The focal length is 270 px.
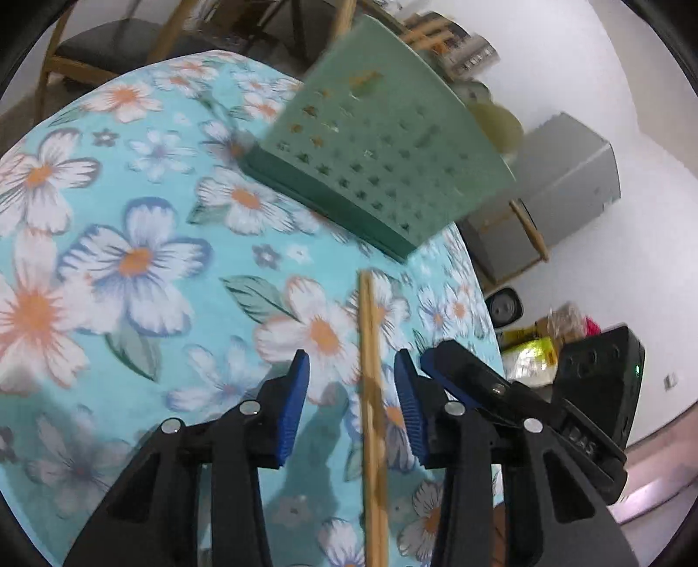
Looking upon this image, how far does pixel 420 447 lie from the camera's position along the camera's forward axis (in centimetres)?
7.1

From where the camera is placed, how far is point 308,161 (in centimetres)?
16.7

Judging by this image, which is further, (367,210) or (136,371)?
(367,210)

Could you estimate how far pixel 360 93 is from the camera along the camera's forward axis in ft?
0.427

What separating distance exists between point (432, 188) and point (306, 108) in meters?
0.111

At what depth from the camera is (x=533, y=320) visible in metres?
1.727

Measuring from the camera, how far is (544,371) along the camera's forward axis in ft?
3.791

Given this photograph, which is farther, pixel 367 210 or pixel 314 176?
pixel 367 210

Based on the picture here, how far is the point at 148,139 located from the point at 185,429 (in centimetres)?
16.4

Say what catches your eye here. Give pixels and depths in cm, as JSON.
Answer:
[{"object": "floral tablecloth", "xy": [131, 262], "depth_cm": 8.8}, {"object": "wooden chopstick", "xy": [371, 393], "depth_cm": 14.8}]

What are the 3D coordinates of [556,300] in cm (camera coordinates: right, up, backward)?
(159.0, -5.6, -162.0)

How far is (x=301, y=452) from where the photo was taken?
10.6cm

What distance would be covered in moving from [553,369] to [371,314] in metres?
1.539

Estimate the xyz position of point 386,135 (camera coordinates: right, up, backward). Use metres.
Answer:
(0.025, 0.105, -0.155)

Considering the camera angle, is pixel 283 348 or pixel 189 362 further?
pixel 283 348

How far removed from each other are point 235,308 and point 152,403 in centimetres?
6.0

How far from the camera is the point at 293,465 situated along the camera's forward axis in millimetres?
100

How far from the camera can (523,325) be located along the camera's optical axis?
1.786m
